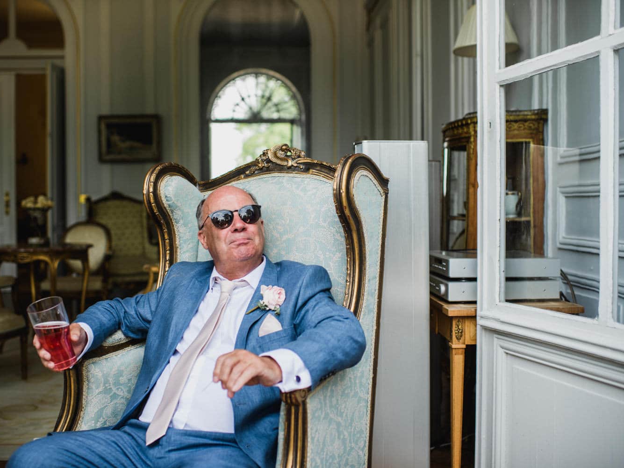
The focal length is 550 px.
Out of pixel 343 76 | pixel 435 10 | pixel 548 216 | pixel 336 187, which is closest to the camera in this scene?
pixel 336 187

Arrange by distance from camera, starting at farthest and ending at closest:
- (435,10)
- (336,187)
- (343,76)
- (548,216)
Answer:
(343,76)
(435,10)
(548,216)
(336,187)

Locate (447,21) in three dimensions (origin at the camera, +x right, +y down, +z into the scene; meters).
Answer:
(0.96, -1.51, 3.94)

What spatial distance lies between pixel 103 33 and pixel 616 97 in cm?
659

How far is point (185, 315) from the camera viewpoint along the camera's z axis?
5.05 feet

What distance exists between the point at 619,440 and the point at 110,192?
6.29 meters

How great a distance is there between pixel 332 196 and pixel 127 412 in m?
0.83

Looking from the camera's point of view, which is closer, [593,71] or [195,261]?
[593,71]

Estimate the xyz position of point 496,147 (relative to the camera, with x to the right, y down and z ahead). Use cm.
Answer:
(56, -26, 169)

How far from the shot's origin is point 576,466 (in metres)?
1.43

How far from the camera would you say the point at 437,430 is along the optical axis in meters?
2.36

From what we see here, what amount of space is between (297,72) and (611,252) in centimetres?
652

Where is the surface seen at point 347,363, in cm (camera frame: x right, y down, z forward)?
(8, 30, 126)

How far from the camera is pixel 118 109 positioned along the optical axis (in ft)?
22.0

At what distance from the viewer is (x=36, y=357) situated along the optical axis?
4026 millimetres

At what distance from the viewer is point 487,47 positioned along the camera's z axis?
171 centimetres

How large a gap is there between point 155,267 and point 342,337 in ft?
9.30

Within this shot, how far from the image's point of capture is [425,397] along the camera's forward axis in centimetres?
184

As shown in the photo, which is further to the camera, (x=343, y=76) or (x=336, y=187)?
(x=343, y=76)

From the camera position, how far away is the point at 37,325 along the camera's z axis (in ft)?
3.96

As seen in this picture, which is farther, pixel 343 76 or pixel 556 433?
pixel 343 76

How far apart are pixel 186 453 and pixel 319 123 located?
592 centimetres

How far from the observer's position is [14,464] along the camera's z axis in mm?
1241
